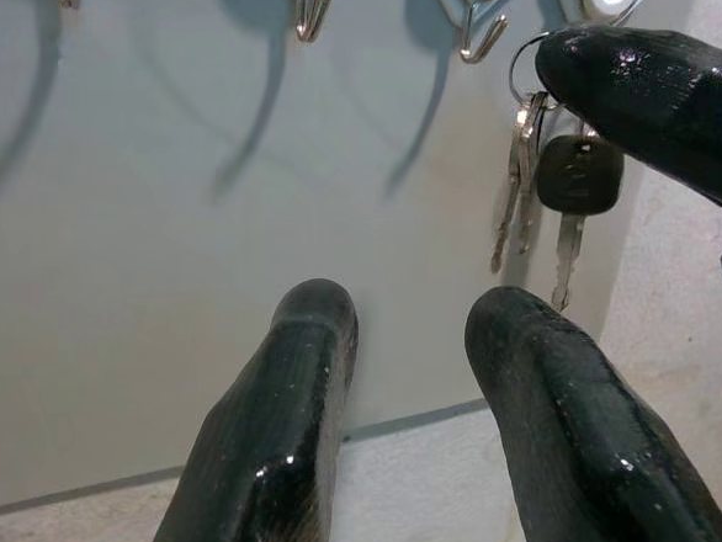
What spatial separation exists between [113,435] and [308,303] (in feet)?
0.457

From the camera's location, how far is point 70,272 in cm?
16.2

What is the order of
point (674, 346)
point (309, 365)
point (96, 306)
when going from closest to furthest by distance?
point (309, 365)
point (96, 306)
point (674, 346)

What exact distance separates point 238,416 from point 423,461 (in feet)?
0.712

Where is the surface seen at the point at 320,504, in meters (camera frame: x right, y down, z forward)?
(-0.005, 0.030, 0.066)

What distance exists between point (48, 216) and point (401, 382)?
0.151m

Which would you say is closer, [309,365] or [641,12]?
[309,365]

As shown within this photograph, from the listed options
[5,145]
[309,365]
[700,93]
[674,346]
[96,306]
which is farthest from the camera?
[674,346]

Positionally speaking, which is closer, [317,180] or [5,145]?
[5,145]

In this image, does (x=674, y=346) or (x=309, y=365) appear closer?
(x=309, y=365)

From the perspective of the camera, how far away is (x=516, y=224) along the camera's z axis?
226 mm

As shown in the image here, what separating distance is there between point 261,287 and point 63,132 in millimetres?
78

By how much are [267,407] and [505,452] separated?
0.154 ft

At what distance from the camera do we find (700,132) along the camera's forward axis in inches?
4.80

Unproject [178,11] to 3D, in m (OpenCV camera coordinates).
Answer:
(-0.052, -0.074, 0.148)

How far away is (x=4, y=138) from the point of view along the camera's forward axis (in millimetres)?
144

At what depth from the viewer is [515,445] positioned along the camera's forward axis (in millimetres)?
83

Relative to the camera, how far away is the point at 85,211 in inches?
6.20

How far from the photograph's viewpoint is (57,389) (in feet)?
0.569

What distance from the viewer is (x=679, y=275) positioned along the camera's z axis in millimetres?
296

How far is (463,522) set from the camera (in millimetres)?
292

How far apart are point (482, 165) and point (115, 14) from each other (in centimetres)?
13.6

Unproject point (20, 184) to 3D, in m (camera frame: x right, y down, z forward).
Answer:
(-0.096, -0.025, 0.149)
